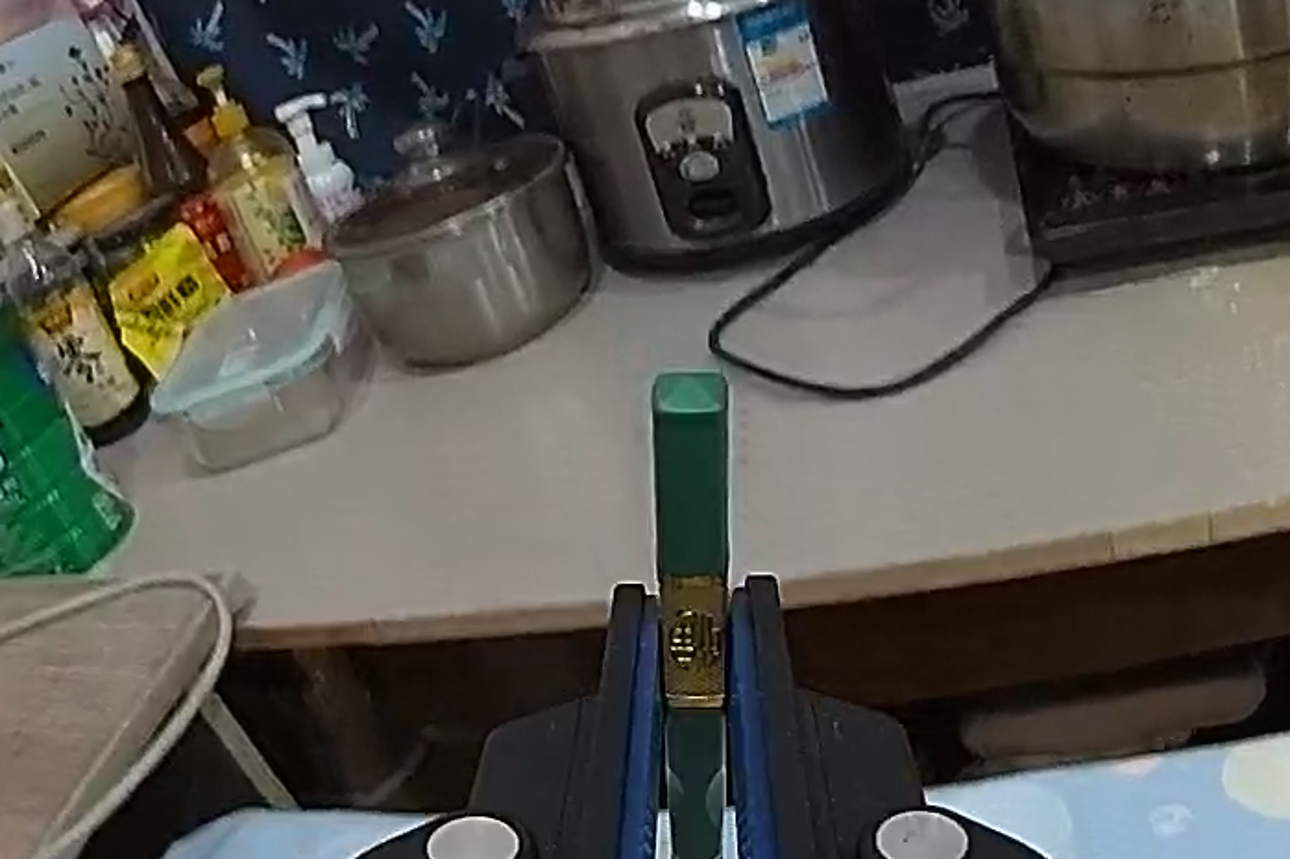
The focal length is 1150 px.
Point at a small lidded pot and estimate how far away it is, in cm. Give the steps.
Pixel: (472, 246)
Opposite edges: (345, 271), (581, 207)
Apparent span = sqrt((581 - 345)**2 + (271 - 207)**2) = 245 px
Real span ~ 17.3 cm
Distance = focal length * real span / apparent span = 1150 * 17.3 / 245 = 81.2 cm
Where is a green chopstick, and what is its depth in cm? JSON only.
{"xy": [693, 523], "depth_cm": 10.4}
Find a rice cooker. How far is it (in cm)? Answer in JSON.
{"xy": [693, 98], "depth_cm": 72.3}
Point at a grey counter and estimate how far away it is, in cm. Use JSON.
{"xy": [1248, 394], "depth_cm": 50.0}
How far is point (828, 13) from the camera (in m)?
0.73
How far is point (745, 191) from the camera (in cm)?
74.8
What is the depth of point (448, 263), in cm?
76.1
